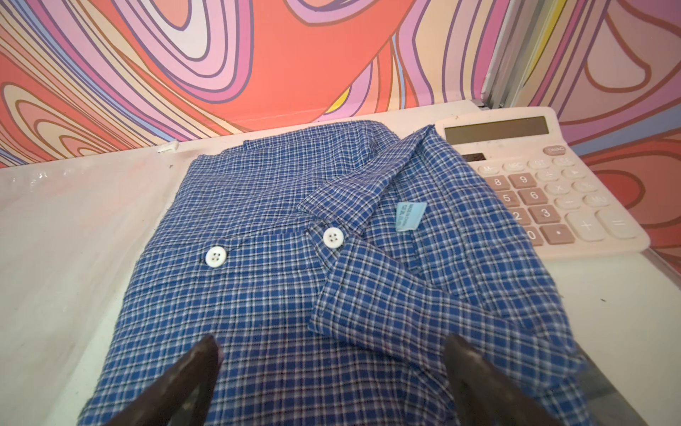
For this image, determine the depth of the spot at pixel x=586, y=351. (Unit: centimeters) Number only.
14.3

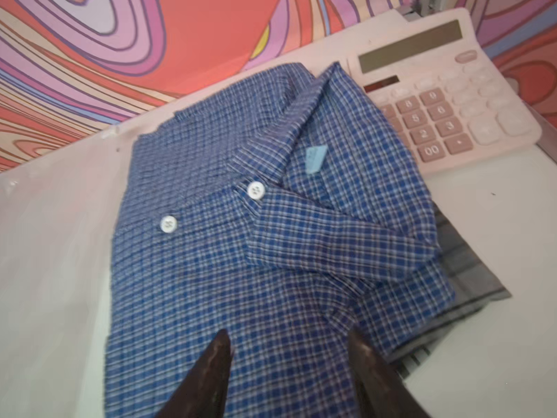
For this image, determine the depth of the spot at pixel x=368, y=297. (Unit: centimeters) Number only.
14.5

